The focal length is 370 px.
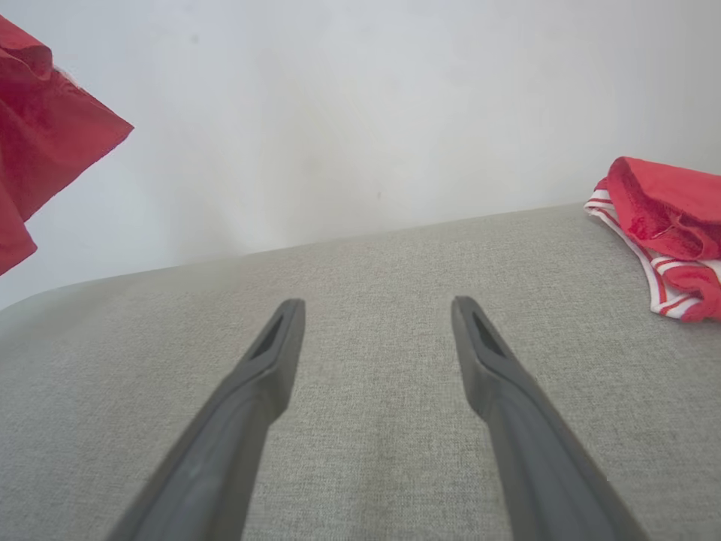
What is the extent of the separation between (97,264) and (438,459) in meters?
0.774

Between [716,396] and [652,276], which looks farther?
[652,276]

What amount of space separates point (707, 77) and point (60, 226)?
0.999 m

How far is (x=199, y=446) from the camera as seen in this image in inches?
2.47

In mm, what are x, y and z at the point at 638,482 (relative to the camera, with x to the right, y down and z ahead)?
(107, 81, 123)

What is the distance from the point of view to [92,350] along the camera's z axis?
318 mm

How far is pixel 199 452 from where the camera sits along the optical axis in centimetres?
6.2

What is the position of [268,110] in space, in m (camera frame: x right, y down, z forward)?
(-0.123, -0.217, 0.521)

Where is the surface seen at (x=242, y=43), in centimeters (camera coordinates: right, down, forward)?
(-14.6, -28.6, 48.8)

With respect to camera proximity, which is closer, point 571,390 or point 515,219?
point 571,390

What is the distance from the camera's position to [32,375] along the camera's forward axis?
0.312m

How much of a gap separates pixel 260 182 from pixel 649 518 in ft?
1.867

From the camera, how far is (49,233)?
0.706 meters

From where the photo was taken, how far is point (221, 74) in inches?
20.13

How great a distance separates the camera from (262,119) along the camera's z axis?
528 mm

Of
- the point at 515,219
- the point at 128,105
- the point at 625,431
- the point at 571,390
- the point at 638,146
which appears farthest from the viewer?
the point at 128,105

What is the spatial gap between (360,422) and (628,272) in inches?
7.79

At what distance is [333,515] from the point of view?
14.7 cm

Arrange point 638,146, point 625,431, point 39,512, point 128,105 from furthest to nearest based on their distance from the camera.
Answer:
1. point 128,105
2. point 638,146
3. point 39,512
4. point 625,431

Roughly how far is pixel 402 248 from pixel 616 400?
0.722 ft

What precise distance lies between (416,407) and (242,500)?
12.8 centimetres

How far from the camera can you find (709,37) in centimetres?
37.5

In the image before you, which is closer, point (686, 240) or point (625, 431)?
point (625, 431)
